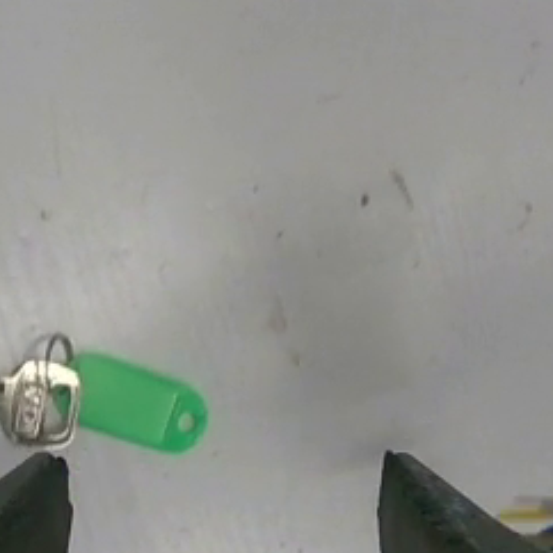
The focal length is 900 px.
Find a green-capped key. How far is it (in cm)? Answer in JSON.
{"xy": [147, 407], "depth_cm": 27.0}
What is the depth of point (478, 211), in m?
0.327
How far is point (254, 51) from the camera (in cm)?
29.0
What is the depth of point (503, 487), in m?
0.330
